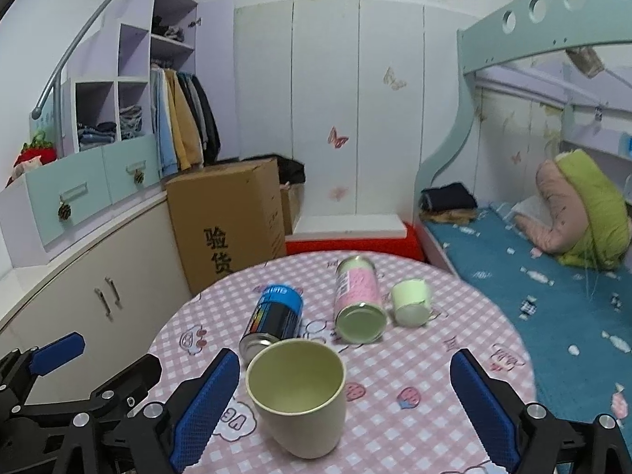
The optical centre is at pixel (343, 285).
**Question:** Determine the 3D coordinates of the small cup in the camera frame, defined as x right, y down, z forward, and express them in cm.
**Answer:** [9.0, 4.0, 38.6]

